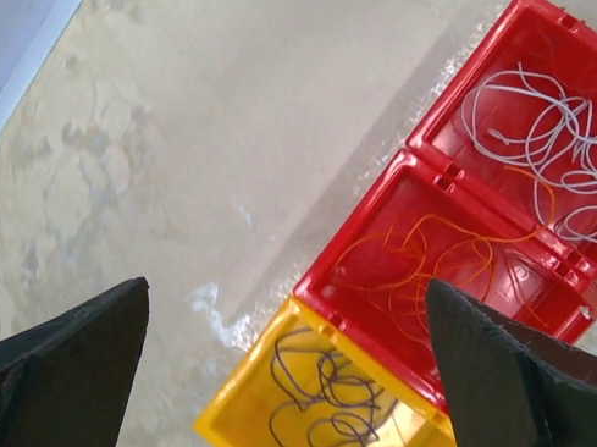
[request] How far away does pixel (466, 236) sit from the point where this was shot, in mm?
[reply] I'd say 364 millimetres.
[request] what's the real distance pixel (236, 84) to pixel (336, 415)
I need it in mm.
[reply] Around 285 millimetres.
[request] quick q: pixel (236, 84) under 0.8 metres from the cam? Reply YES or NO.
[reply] YES
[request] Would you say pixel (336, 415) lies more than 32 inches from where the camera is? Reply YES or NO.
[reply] NO
